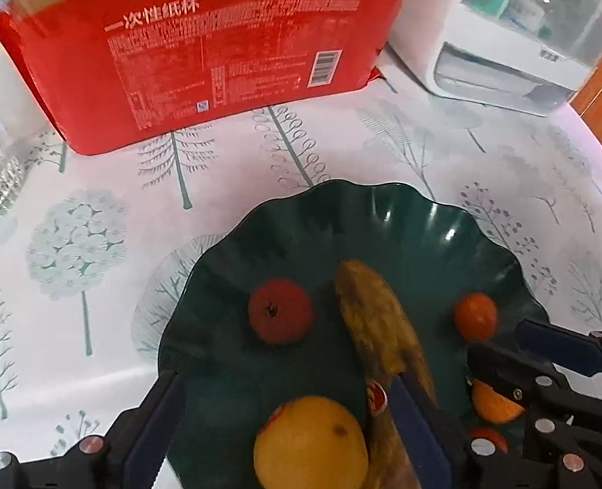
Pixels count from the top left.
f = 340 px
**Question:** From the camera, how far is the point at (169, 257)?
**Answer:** 8.0 inches

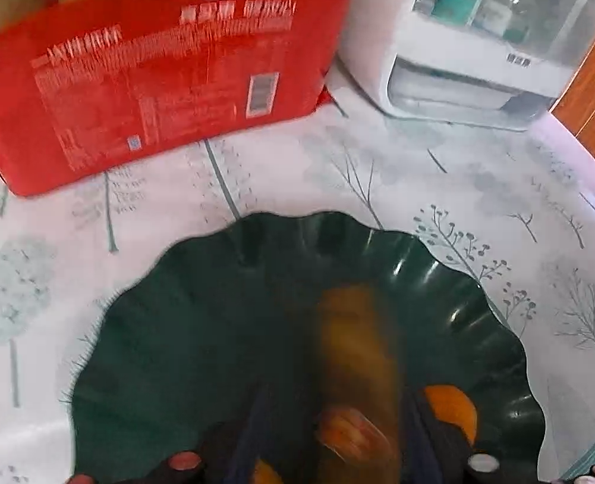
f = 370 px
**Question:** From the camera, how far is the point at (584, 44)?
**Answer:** 10.6 inches

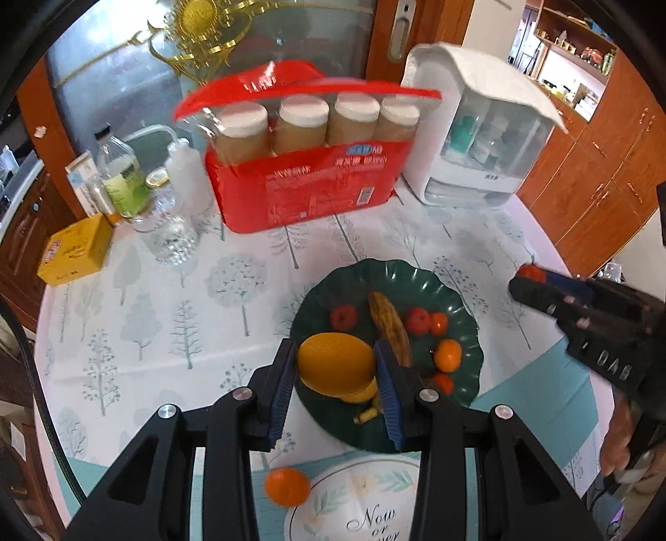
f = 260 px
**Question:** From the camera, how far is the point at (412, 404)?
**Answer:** 2.8 inches

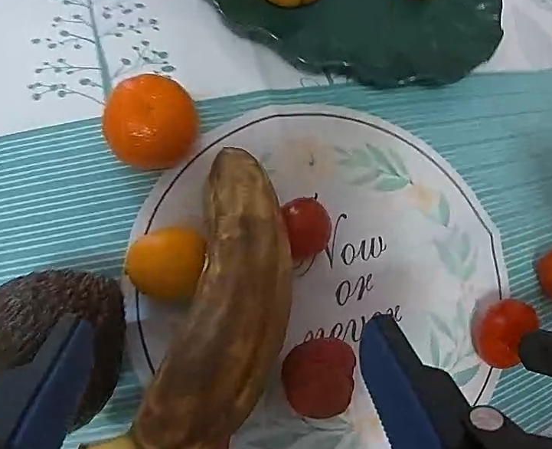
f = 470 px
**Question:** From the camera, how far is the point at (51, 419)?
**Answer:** 3.3 inches

